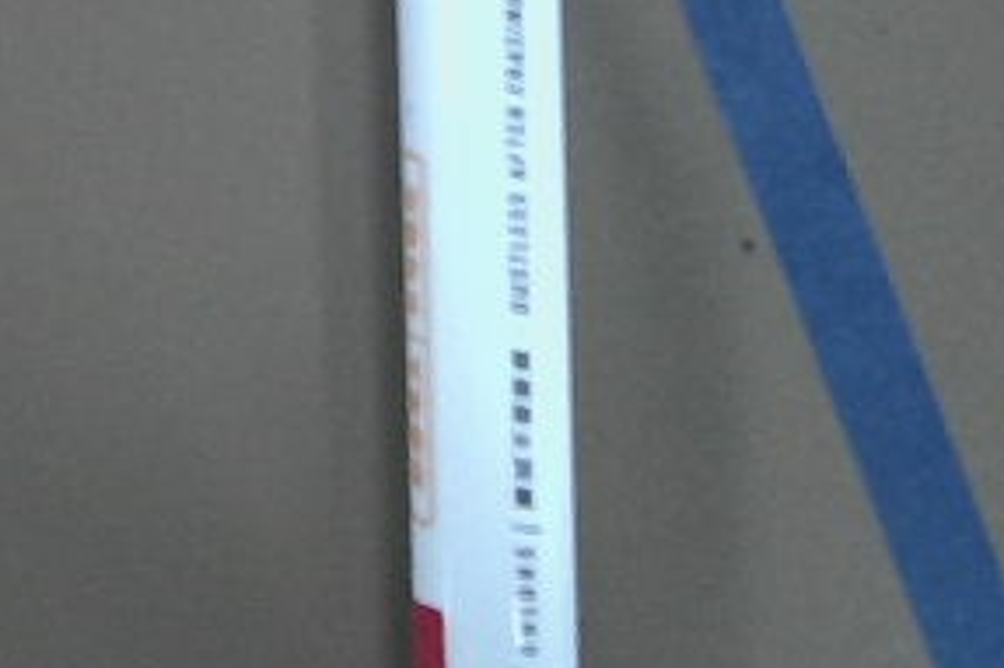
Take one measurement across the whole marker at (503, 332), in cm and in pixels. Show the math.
Physical size ≈ 1.4 cm
Endpoints: (408, 335), (569, 330)
Size in pixels = √((569 − 408)² + (335 − 330)²) = 161 px
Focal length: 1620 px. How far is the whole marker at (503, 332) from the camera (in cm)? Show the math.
Distance from the camera = focal length × physical size ÷ size in pixels = 1620 × 1.4 ÷ 161 = 14.1 cm
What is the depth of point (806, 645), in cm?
15.7
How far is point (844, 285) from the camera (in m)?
0.160
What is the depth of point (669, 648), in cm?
15.7
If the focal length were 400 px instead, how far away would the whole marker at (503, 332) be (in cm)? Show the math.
Distance from the camera = focal length × physical size ÷ size in pixels = 400 × 1.4 ÷ 161 = 3.5 cm
